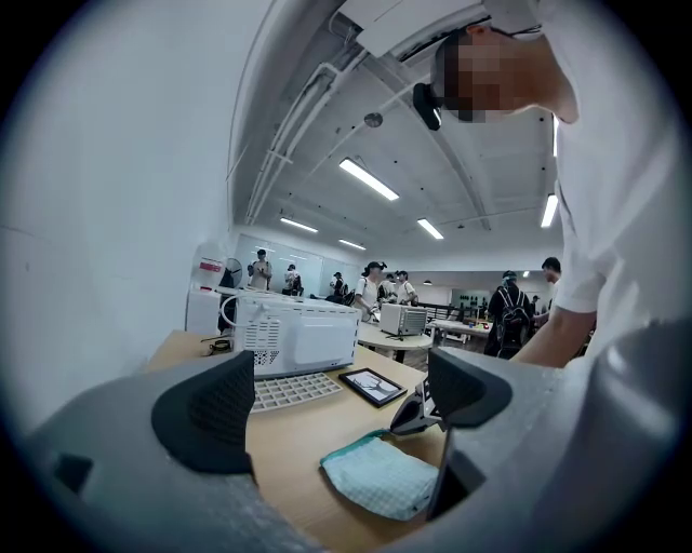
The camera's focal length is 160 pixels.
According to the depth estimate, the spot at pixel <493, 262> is 380 centimeters from the camera.
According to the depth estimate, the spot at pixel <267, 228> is 502 centimeters from the camera.
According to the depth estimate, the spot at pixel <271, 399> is 35 centimeters from the camera.
